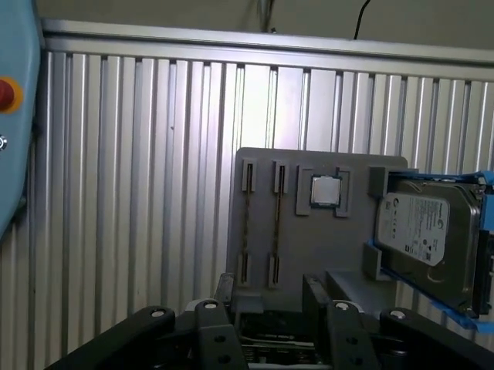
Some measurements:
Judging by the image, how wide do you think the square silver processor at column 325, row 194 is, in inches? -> 1.3 in
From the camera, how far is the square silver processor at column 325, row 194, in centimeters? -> 34.9 cm
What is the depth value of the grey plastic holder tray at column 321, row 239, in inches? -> 14.3 in
